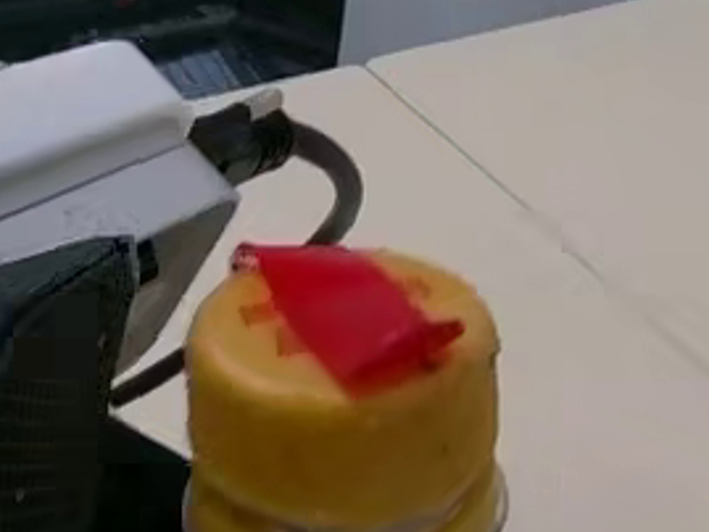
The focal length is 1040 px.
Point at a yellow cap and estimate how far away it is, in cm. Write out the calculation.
Location: (301, 459)
Edge pixels: (191, 426), (496, 426)
Span in the image = 496 − 191 = 305 px
Physical span ≈ 2.7 cm
Depth = focal length × physical span / span in the image = 1040 × 2.7 / 305 = 9.2 cm
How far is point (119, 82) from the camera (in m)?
0.130
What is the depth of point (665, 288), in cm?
46.9
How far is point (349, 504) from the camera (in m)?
0.086
